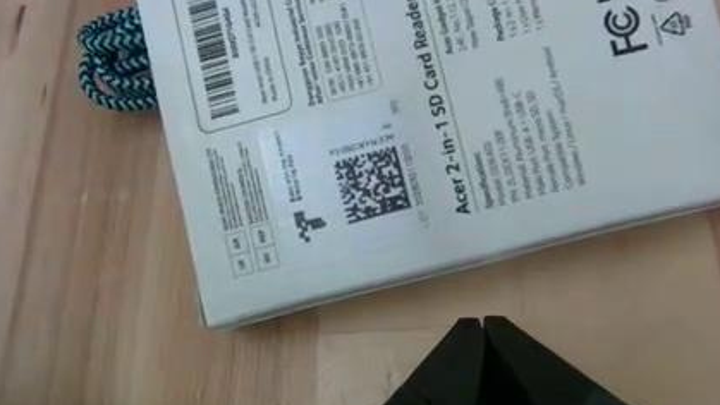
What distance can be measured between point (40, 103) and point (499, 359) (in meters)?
0.146

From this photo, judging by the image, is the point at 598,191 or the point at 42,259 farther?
the point at 42,259

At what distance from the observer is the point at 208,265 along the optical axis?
115 millimetres

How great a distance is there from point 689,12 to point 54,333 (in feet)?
0.511

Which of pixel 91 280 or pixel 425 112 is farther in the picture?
pixel 91 280

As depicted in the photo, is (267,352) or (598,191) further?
(267,352)

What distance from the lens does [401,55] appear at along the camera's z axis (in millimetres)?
114

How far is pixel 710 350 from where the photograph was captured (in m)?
0.102

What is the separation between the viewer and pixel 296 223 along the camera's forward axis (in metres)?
0.112

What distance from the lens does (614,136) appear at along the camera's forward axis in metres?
0.104

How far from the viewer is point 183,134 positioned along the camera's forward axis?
120 mm

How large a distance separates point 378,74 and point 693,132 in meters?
0.063

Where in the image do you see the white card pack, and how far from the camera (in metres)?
(449, 110), 0.110 metres

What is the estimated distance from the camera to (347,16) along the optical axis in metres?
0.118

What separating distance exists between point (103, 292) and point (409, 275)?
0.252 feet

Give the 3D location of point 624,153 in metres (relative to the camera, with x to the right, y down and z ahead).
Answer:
(0.051, -0.010, 0.103)

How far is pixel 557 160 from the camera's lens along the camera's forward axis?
0.105 metres

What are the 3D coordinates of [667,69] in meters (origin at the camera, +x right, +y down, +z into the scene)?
(0.060, -0.026, 0.104)
